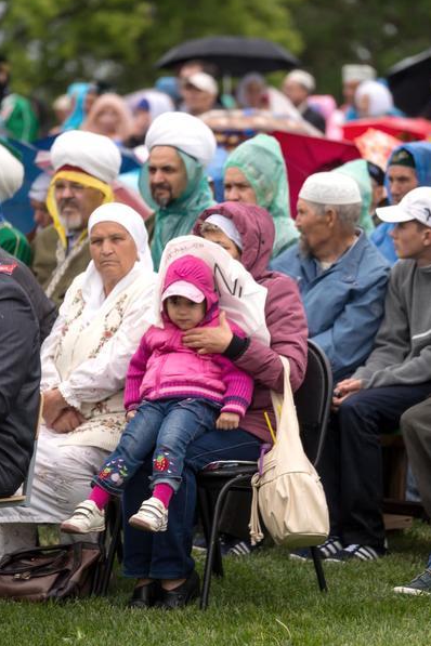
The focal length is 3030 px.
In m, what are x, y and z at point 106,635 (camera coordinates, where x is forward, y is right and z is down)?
(11.02, -0.40, 1.14)

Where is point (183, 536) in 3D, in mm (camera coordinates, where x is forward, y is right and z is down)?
(11983, -126, 843)

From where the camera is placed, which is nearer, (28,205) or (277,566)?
(277,566)

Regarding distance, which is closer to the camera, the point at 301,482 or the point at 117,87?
the point at 301,482

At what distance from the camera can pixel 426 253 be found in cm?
1461

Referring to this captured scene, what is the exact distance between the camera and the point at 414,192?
48.0ft

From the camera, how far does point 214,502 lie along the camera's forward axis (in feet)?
42.2

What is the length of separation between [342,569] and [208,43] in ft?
73.1

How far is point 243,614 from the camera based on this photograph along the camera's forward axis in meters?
11.7

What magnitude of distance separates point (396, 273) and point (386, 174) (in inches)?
77.0

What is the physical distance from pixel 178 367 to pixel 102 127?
540 inches

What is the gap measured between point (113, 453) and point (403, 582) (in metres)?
1.58

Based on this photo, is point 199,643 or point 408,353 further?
point 408,353

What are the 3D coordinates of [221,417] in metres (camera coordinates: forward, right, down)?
(12.12, 0.02, 0.38)

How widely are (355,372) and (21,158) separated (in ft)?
17.7

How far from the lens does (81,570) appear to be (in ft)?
41.1

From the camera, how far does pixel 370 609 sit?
461 inches

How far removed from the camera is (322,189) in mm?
15204

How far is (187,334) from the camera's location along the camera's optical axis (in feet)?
40.3

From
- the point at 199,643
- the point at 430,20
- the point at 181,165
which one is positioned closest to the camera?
the point at 199,643

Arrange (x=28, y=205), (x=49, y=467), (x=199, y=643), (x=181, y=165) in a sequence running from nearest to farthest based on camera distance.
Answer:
(x=199, y=643), (x=49, y=467), (x=181, y=165), (x=28, y=205)

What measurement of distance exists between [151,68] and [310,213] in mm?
40859

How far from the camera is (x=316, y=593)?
12475 millimetres
